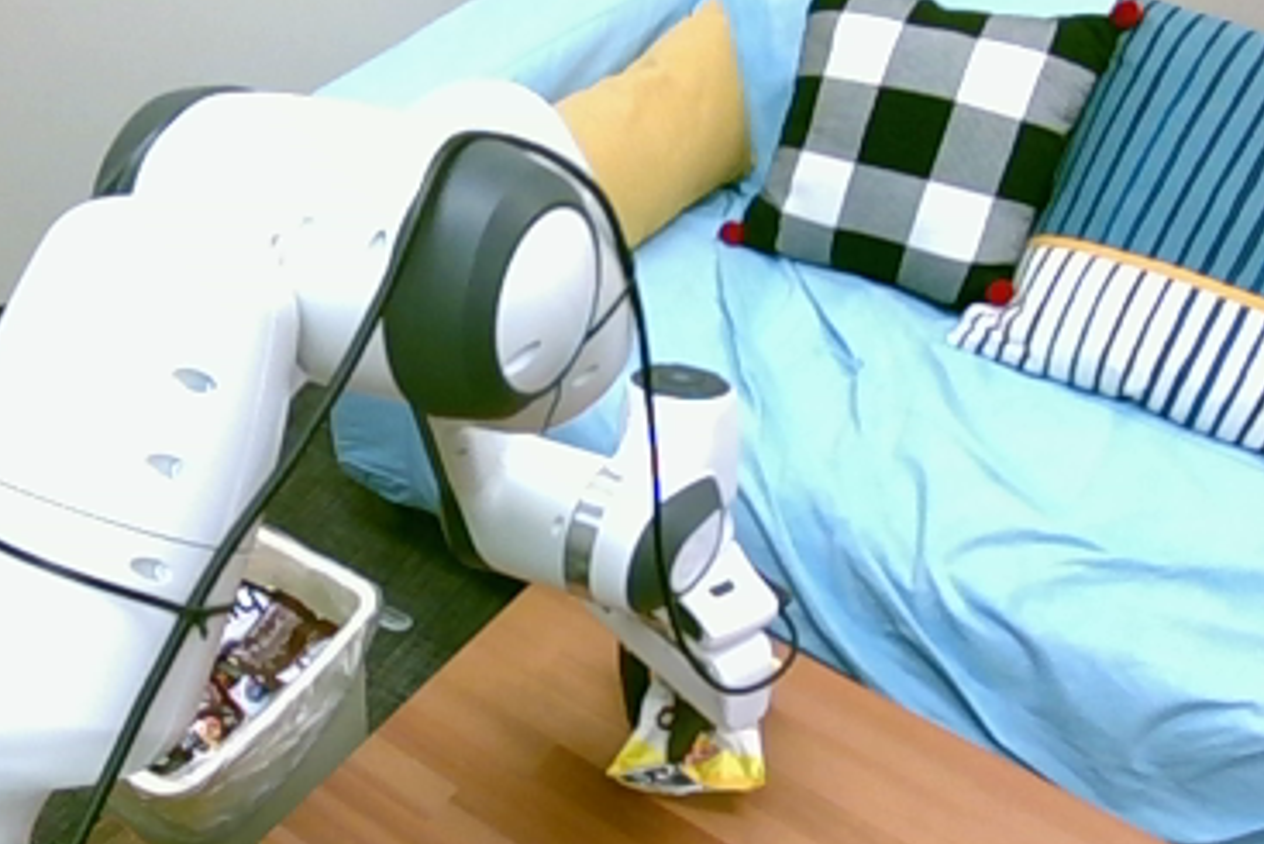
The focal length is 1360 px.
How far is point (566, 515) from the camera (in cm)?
87.6
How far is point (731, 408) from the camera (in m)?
0.92
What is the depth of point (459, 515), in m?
0.90
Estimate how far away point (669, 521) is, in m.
0.86
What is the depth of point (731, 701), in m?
0.98
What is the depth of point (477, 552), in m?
0.92
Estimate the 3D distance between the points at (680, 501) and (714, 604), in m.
0.12
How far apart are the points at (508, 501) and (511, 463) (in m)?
0.03
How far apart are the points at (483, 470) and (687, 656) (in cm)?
24.9
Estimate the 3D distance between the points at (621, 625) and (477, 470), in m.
0.28
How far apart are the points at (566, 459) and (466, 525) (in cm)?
7.9
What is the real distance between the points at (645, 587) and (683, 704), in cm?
21.6
